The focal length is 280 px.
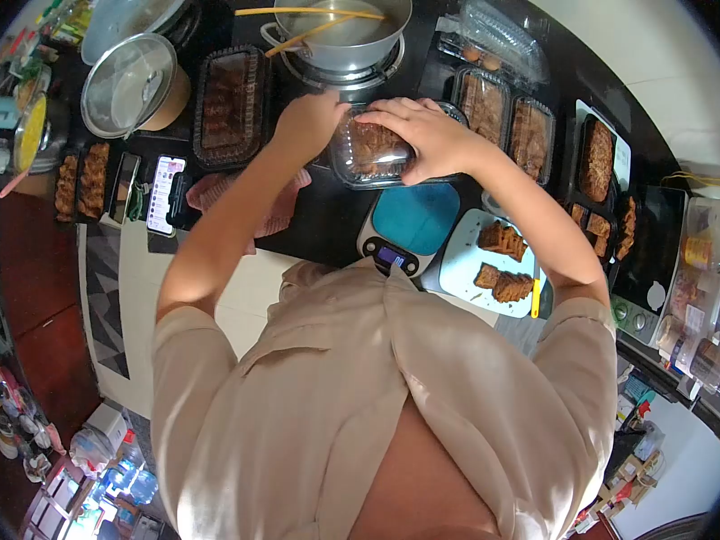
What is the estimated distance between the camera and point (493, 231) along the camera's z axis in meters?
0.504

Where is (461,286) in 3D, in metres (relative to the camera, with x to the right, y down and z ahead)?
(0.215, 0.034, 0.560)

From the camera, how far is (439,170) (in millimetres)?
316

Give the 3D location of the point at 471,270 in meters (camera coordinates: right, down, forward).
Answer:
(0.234, 0.000, 0.551)

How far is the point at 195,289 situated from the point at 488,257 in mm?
536

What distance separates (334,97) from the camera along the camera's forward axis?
311 mm

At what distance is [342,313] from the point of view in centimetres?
25.3

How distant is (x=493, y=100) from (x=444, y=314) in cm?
46.0

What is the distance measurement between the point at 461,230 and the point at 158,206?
630 mm

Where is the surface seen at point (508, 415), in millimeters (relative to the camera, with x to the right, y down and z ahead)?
(118, 114, 174)

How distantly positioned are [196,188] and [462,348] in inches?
19.22

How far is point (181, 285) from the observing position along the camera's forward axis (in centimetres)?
24.9

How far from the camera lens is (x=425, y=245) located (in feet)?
1.683

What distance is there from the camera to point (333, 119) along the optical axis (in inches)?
12.50

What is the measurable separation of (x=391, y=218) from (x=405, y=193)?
5.3 cm

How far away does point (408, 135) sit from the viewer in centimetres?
31.1

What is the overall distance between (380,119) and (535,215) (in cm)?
21.6

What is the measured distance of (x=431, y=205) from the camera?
1.585 ft
